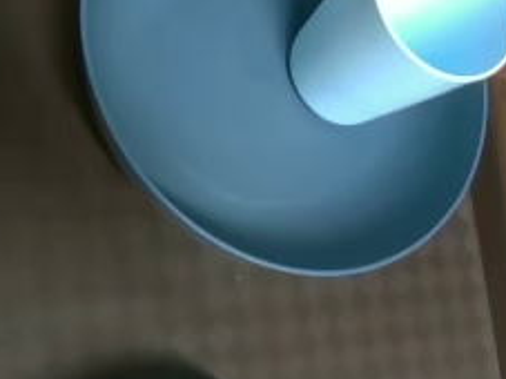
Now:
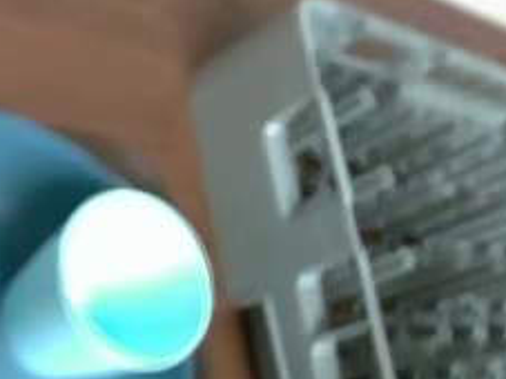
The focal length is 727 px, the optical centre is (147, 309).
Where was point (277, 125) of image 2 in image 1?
out of view
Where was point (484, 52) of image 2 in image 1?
out of view
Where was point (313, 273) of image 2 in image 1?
out of view
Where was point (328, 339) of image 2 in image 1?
out of view
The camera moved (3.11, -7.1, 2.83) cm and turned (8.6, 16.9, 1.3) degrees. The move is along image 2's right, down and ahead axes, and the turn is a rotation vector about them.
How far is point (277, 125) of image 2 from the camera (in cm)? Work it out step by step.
Match in image 1: out of view, so can't triangulate
Depth ~ 43.3 cm
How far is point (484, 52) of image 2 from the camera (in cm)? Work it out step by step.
Match in image 1: out of view, so can't triangulate
Depth ~ 79.4 cm
